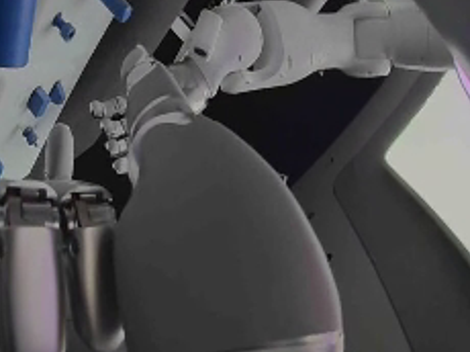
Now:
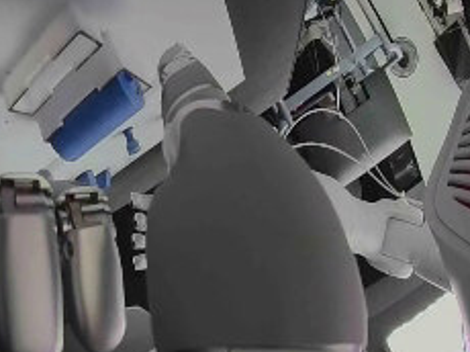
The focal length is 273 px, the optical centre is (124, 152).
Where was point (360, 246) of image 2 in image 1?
[334, 61]
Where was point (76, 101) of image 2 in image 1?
out of view
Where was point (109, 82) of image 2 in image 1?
out of view
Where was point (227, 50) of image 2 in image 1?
out of view
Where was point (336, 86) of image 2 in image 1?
out of view
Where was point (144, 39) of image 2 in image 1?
out of view
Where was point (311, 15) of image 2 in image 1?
out of view
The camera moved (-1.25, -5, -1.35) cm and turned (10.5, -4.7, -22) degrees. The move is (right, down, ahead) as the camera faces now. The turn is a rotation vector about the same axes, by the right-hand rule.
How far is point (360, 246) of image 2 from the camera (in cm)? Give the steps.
Same point in image 1: (334, 61)
Lens distortion: too large to triangulate
Depth: about 38.3 cm
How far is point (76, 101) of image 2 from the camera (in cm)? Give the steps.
Same point in image 1: out of view, so can't triangulate
Depth: about 15.4 cm
